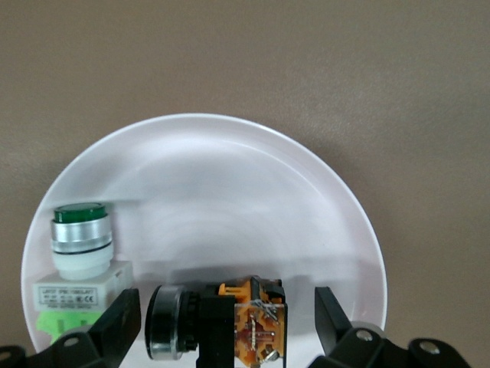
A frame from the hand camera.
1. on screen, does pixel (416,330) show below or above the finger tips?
below
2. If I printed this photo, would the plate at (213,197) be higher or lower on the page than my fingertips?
higher
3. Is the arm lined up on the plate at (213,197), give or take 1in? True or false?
false
